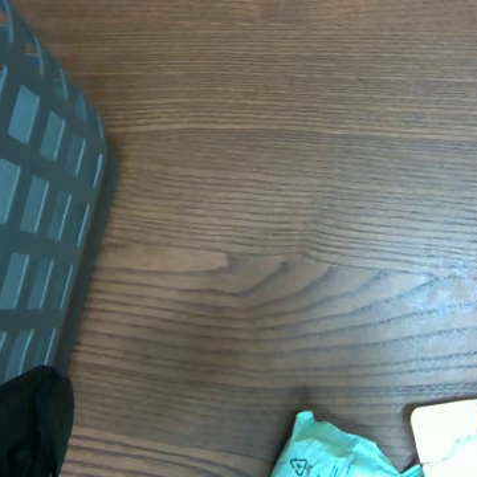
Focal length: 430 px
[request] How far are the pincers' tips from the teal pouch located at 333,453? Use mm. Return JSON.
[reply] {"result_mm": 166}
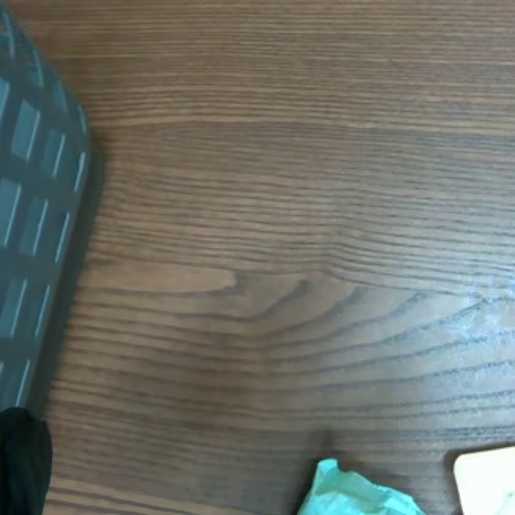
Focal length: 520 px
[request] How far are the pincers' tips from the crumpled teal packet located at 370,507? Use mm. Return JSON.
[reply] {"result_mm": 167}
